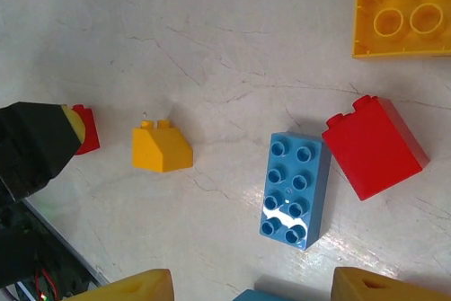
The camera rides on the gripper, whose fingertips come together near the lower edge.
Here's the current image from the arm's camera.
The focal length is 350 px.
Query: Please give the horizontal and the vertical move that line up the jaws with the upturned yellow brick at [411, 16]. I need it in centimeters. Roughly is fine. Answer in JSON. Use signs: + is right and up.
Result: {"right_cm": 7, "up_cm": 6}
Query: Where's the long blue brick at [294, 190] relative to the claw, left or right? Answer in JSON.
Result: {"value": "right"}
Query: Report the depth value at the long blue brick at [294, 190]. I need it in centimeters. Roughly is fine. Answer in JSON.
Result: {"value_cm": 20}
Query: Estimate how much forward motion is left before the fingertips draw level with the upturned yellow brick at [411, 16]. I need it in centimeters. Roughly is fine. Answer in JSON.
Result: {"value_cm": 10}
